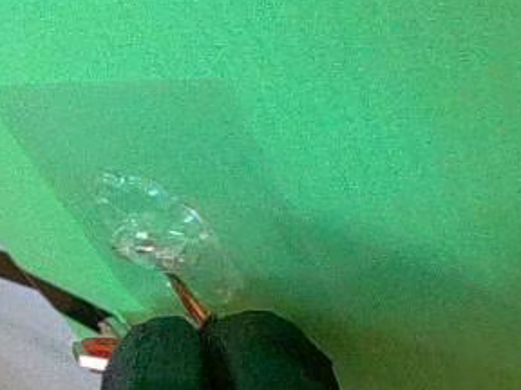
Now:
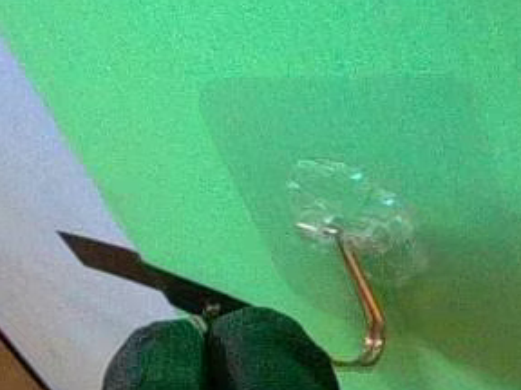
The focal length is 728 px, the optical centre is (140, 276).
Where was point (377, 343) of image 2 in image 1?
hidden
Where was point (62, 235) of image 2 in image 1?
out of view
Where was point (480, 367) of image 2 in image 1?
hidden
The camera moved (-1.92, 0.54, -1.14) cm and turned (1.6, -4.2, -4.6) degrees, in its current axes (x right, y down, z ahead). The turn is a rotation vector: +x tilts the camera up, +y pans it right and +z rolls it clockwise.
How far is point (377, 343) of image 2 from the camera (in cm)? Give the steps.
In image 1: hidden, so can't triangulate
Estimated depth: about 12.3 cm
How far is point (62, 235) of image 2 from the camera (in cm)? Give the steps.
In image 1: out of view, so can't triangulate
Estimated depth: about 26.1 cm
